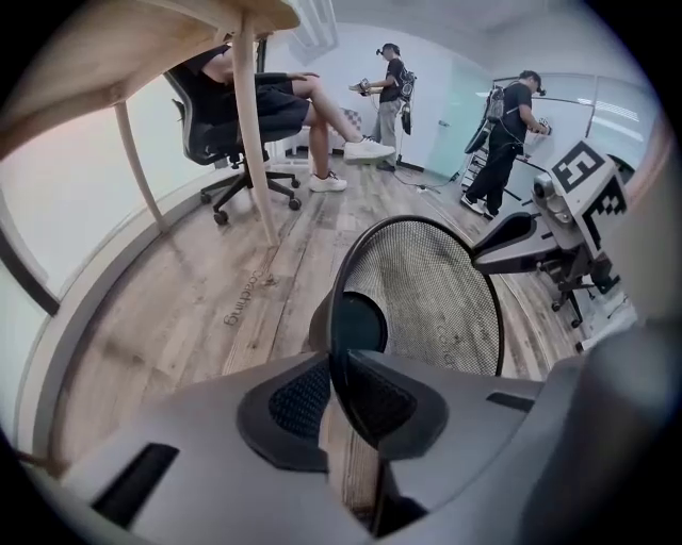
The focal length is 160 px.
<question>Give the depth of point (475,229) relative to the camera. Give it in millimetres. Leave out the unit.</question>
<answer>1067</answer>
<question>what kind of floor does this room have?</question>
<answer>it has a wood-look plank floor in greyish brown tones.</answer>
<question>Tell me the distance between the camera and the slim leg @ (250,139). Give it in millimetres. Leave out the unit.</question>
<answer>316</answer>
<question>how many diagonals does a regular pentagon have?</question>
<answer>a regular pentagon has five diagonals.</answer>
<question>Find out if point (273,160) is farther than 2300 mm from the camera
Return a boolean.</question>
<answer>False</answer>
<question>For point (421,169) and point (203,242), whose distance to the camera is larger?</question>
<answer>point (421,169)</answer>
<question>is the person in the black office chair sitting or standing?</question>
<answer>sitting down</answer>
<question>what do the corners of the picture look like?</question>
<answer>they're dark, since the fisheye view leaves a black border around the corners.</answer>
